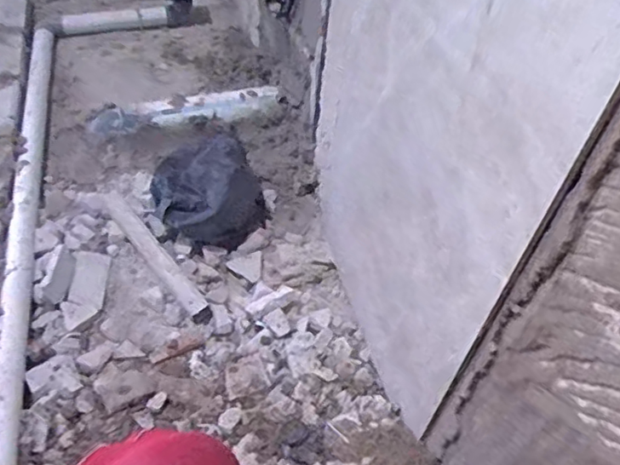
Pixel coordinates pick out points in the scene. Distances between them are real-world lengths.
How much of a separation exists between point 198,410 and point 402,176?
0.49 metres

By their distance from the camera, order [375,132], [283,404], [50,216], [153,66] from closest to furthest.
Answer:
[375,132], [283,404], [50,216], [153,66]

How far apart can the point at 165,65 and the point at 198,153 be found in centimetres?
52.9

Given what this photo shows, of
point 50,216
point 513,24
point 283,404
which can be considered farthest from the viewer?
point 50,216

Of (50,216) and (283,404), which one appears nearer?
(283,404)

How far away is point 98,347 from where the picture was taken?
100.4cm

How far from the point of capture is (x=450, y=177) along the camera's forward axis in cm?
62.2

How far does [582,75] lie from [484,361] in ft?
1.06

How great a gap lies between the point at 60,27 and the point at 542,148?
1862mm

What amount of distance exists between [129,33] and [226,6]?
1.112 ft

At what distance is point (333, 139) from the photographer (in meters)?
1.05

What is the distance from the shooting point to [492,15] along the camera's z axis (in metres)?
0.52

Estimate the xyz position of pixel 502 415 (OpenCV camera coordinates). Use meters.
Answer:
(0.199, 0.190, 0.627)

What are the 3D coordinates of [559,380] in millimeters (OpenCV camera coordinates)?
(218, 130, 533)

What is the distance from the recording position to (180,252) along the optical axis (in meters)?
1.13

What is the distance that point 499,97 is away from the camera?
525 millimetres

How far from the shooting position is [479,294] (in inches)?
24.17

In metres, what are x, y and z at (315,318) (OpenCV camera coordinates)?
(0.009, 0.154, 1.059)

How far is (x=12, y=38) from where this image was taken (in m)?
1.98

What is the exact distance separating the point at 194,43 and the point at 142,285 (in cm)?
92.9

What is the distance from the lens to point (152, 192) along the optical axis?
1.23 metres

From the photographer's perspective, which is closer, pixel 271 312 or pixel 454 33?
pixel 454 33
